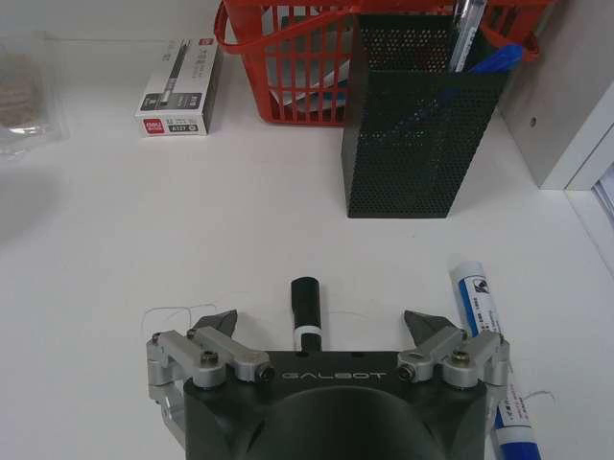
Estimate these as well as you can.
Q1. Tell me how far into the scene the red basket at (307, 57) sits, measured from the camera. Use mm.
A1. 276 mm

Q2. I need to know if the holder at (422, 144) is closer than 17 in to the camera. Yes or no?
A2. yes

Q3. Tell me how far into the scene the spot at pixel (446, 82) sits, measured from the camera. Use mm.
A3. 188 mm

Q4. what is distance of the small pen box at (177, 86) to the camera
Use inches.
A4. 13.4 in

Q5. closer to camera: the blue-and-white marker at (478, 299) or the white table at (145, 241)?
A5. the blue-and-white marker

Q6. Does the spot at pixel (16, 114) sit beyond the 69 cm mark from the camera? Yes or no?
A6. no

